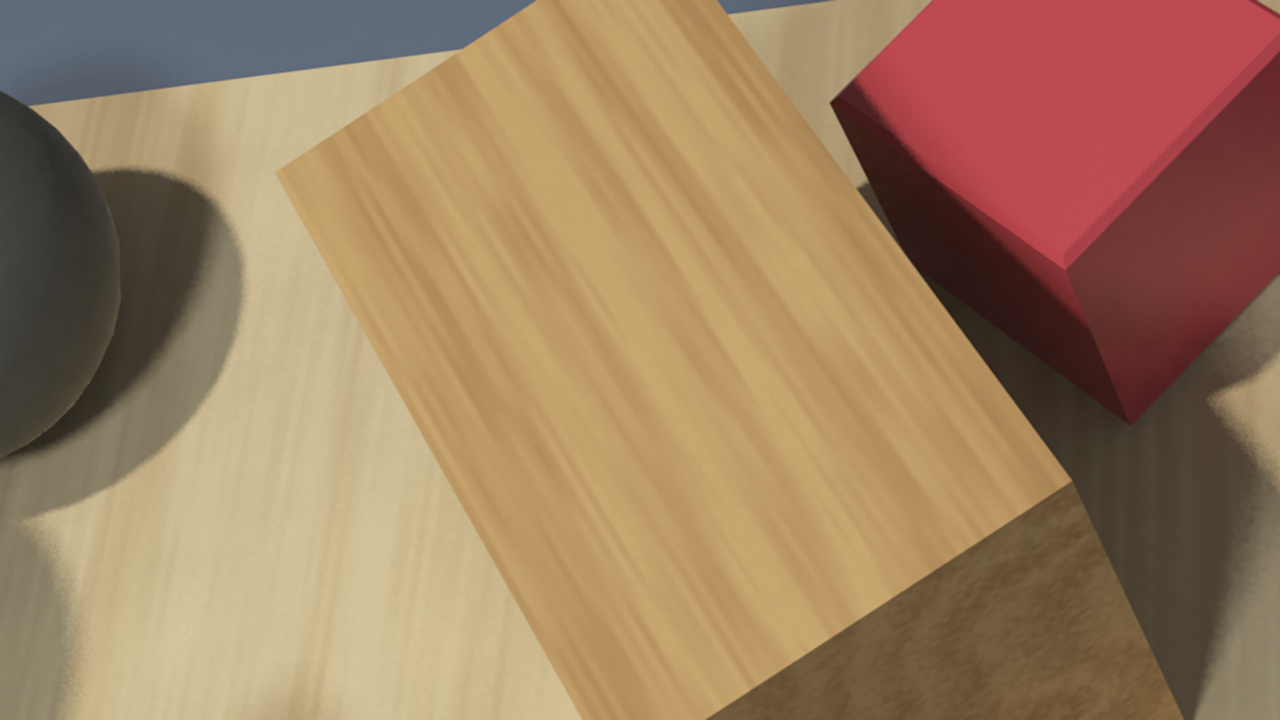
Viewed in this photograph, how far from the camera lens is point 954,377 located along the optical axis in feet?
1.09

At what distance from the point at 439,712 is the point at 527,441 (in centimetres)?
8.3

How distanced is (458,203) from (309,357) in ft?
0.31

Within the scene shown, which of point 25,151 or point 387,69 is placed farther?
point 387,69

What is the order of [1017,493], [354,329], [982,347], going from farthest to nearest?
[354,329] → [982,347] → [1017,493]

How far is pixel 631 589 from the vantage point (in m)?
0.33

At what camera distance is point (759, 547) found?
330mm

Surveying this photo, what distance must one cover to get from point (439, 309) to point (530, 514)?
0.03 m

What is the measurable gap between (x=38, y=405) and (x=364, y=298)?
0.09 metres

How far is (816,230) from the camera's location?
0.35 m

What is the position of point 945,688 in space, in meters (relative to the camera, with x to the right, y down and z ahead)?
(0.036, 0.038, 0.341)

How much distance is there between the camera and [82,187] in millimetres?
444

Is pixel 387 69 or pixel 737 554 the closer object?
pixel 737 554

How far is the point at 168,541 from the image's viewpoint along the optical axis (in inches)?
17.71

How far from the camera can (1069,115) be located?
37.8cm

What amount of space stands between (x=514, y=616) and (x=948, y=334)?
0.360 feet

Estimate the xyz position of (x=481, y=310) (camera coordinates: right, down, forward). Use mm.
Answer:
(-19, -6, 360)

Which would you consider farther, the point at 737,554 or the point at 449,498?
the point at 449,498

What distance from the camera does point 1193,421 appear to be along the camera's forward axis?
1.316ft

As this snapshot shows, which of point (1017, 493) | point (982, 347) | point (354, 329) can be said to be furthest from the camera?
point (354, 329)

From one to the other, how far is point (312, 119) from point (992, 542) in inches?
7.67

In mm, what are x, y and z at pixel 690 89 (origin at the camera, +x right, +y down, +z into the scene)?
(6, -34, 366)

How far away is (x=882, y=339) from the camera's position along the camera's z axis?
0.34 metres
